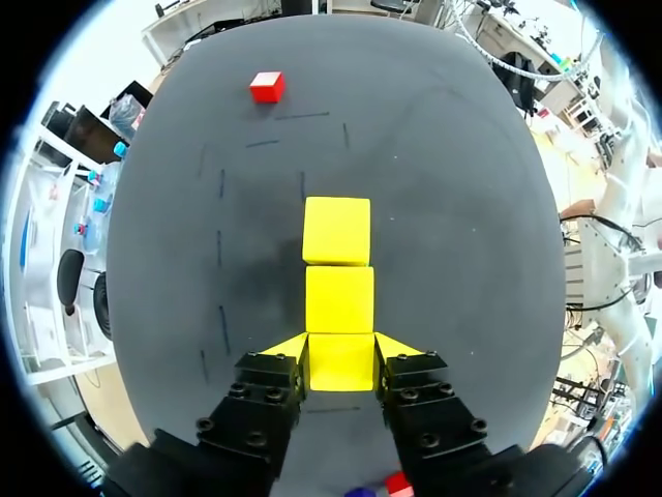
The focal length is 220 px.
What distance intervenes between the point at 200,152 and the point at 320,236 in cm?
21.2

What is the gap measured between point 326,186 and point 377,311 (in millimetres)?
121

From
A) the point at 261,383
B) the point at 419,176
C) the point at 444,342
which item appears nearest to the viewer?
the point at 261,383

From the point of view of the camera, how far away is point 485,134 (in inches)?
8.59

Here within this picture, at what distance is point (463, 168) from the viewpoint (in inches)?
8.14

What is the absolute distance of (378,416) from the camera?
16.9cm

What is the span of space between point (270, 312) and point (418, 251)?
143mm

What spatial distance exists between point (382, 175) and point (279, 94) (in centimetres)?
16.1

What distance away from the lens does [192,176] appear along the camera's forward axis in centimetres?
19.0

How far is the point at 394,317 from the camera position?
0.599ft

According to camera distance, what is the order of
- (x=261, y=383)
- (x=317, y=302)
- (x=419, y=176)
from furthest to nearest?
(x=419, y=176) > (x=317, y=302) > (x=261, y=383)

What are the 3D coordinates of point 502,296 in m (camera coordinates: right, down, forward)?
(0.179, 0.048, 0.190)

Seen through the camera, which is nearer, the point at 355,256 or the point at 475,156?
the point at 355,256

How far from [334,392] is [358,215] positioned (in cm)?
16.3

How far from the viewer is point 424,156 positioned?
20.5 cm

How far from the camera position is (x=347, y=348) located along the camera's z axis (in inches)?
3.58

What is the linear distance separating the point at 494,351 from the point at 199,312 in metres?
0.315

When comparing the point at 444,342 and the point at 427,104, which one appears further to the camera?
the point at 427,104

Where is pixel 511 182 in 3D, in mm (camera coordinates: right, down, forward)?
(224, -92, 210)

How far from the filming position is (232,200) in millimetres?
189

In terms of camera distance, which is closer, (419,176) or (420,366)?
(420,366)

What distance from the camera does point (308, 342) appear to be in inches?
3.63

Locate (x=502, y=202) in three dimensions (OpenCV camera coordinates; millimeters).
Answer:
(194, -61, 205)
